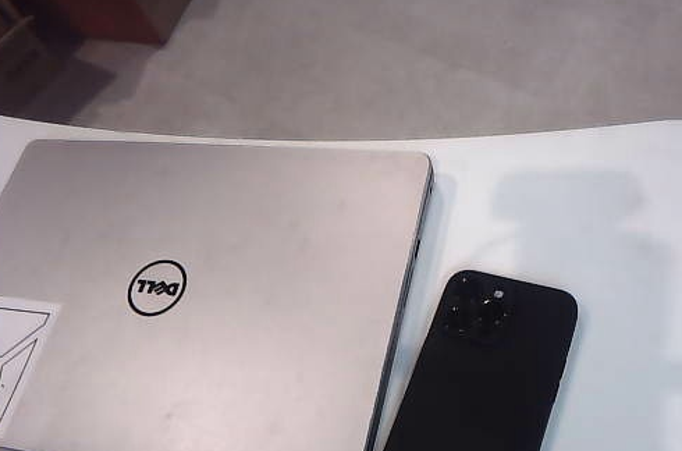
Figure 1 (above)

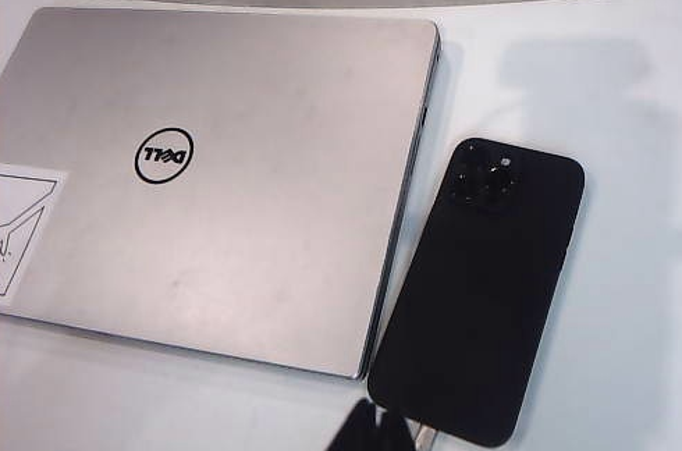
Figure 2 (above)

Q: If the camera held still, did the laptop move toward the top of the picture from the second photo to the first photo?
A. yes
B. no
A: B
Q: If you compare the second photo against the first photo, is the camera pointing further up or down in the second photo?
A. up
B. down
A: B
